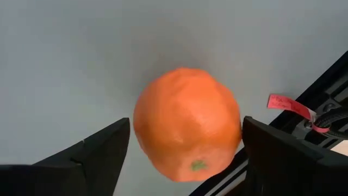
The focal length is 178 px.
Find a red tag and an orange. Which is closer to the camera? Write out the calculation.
Red tag: at (288, 105), depth ≈ 16.1 cm
Orange: at (187, 123), depth ≈ 8.3 cm
Compare the depths: 8.3 < 16.1
Closer: orange
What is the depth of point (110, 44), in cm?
13.2
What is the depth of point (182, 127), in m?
0.08
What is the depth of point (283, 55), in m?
0.14
